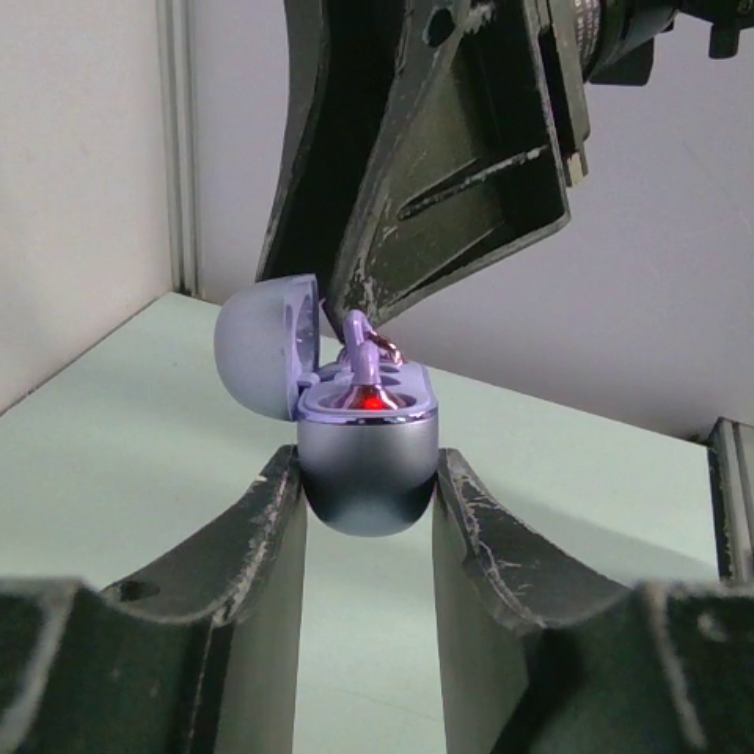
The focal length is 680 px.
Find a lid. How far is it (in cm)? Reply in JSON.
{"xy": [264, 341], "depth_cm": 12.2}
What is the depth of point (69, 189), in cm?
69.6
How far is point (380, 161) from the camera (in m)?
0.172
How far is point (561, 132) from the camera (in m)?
0.200
